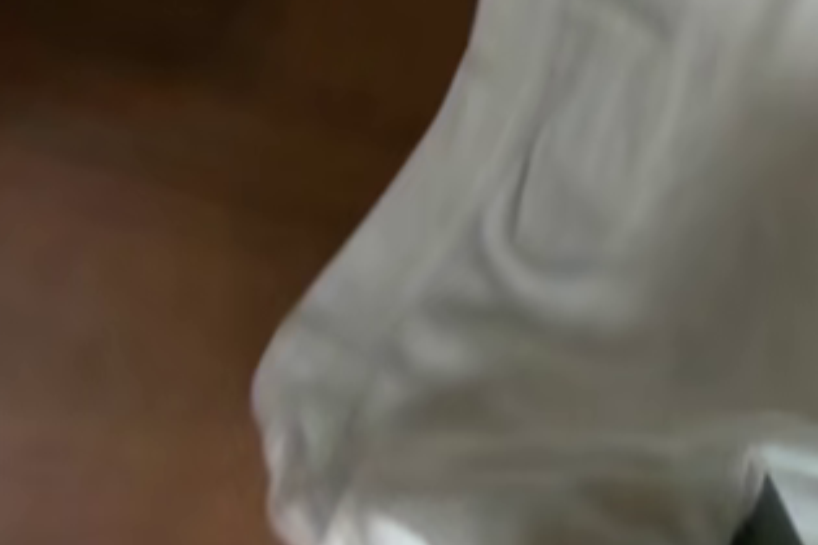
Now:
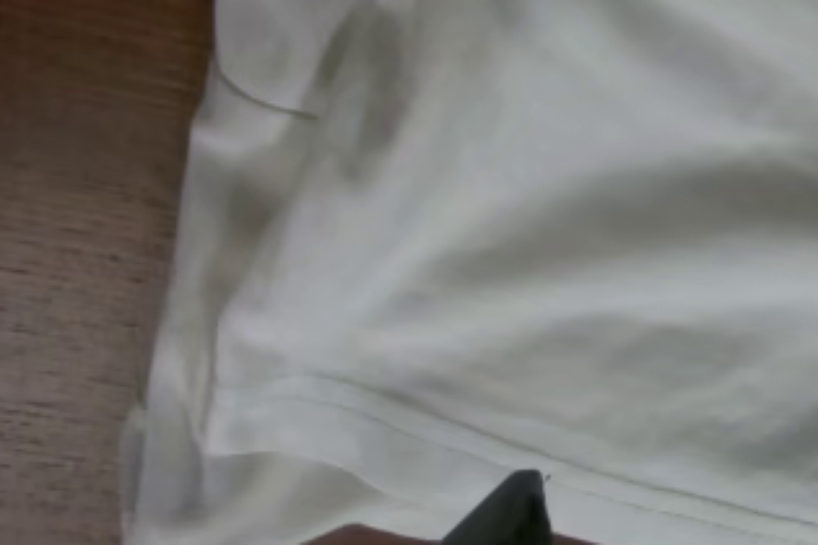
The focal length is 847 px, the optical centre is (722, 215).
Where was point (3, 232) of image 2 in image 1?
[74, 469]
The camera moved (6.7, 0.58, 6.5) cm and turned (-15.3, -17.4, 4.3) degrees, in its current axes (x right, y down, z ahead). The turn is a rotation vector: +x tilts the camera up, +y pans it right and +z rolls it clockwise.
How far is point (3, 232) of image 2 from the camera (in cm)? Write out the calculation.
Same point in image 1: (74, 469)
Lens distortion: too large to triangulate
Depth ≈ 17.1 cm
